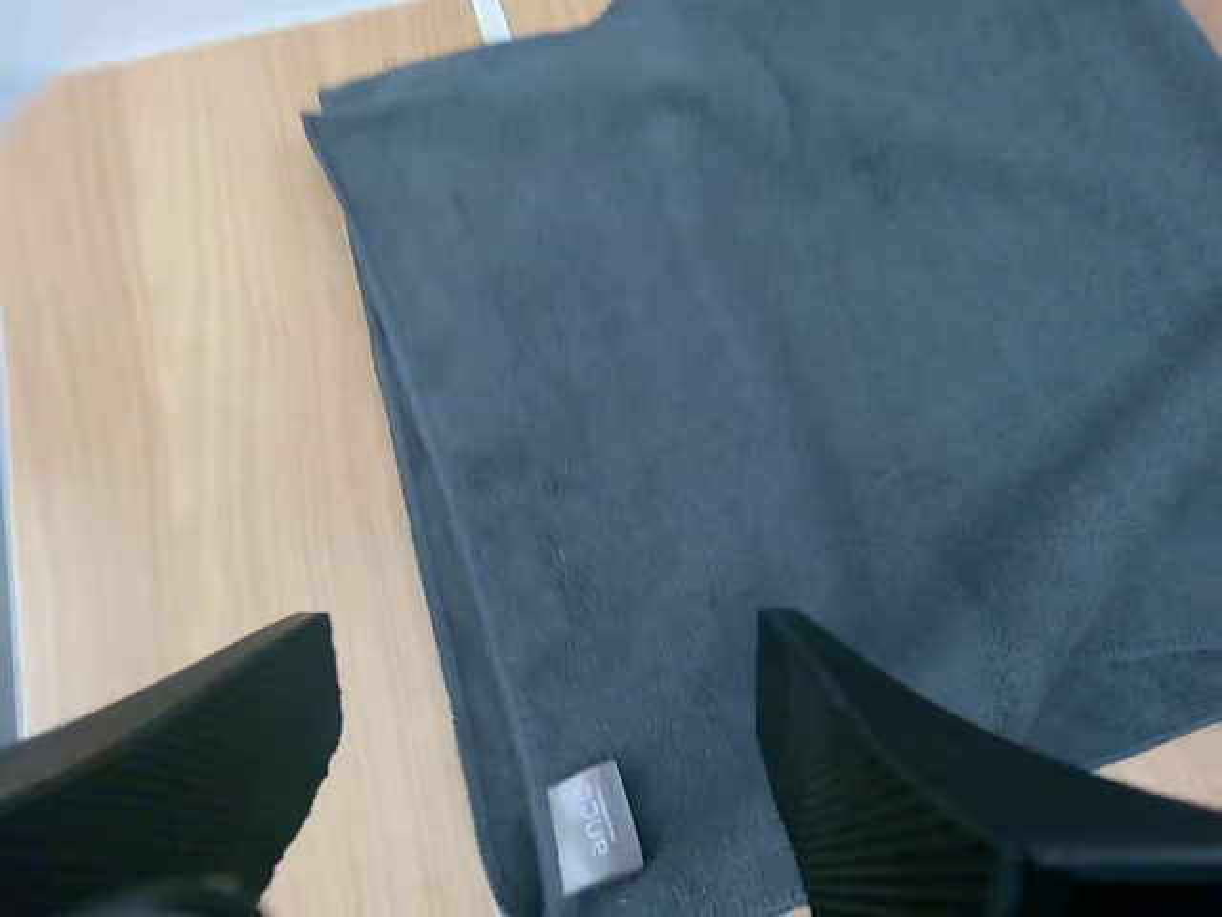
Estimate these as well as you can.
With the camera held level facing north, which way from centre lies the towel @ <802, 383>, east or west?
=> East.
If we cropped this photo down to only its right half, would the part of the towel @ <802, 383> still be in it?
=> Yes.
